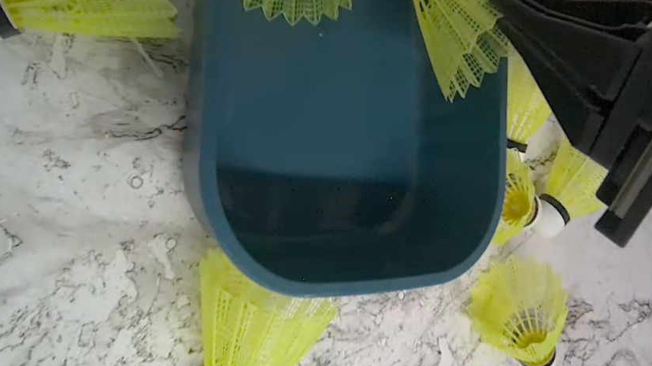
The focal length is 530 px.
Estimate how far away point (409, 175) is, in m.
0.320
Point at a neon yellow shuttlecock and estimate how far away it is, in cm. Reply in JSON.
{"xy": [515, 308], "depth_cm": 33.4}
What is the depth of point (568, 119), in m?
0.191
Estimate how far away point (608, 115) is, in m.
0.179
